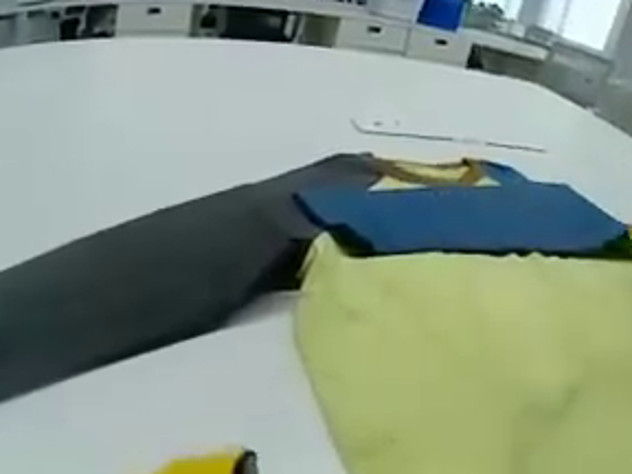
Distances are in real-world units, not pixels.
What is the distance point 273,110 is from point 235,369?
16.71 inches

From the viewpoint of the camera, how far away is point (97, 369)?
0.704ft

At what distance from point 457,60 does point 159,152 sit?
8.124 ft

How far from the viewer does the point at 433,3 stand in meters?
2.524

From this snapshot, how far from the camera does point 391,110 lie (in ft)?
2.171

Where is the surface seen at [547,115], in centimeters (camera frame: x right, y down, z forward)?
(47.2, -26.7, 86.5)

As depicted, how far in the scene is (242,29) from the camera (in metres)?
3.207

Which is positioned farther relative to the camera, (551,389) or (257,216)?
(257,216)

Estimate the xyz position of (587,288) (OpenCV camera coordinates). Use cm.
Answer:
(20.7, 4.0, 31.2)

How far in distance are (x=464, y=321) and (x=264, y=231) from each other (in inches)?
5.94

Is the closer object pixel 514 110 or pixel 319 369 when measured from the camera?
pixel 319 369

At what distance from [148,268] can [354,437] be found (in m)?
0.166

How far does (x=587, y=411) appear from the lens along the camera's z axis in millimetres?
207

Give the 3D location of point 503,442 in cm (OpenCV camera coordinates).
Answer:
(8.4, 9.9, 19.1)

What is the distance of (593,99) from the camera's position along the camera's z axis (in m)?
2.381

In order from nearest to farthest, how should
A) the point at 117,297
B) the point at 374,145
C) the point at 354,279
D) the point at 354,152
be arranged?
the point at 117,297 < the point at 354,279 < the point at 354,152 < the point at 374,145

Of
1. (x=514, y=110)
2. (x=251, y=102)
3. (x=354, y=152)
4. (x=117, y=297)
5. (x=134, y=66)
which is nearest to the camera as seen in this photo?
(x=117, y=297)

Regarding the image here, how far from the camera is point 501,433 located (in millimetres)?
196

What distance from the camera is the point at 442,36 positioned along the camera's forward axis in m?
2.434

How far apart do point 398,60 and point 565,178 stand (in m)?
0.673

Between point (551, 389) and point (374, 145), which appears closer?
point (551, 389)

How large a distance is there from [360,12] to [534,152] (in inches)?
83.34

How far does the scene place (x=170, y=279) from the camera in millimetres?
276
